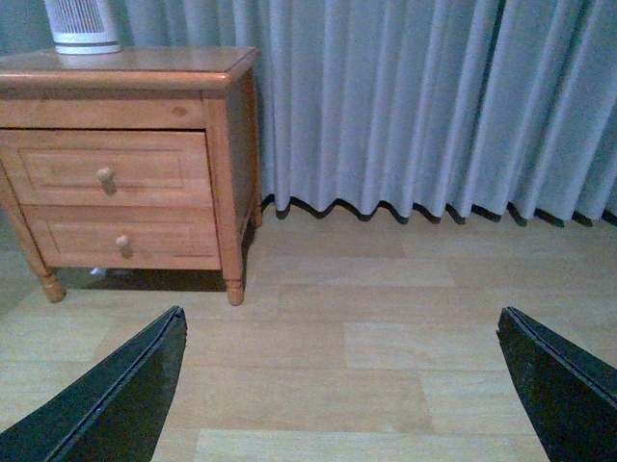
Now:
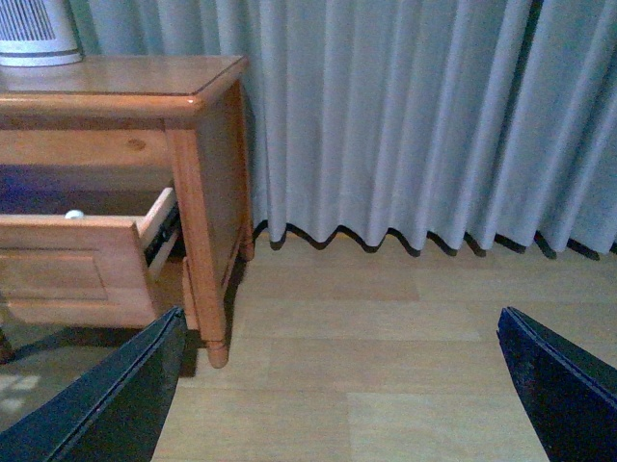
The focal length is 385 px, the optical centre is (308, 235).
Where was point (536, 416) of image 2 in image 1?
on the gripper
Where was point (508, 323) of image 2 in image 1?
on the gripper
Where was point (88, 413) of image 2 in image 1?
on the gripper
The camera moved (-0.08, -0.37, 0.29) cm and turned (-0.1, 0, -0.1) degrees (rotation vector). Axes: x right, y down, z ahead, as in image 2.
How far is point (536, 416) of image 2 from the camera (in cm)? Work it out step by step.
In image 1: it moves with the camera, so can't triangulate
Depth by eye ≈ 8.6 cm
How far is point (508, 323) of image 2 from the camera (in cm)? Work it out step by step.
In image 1: it moves with the camera, so can't triangulate
Depth by eye ≈ 9.7 cm
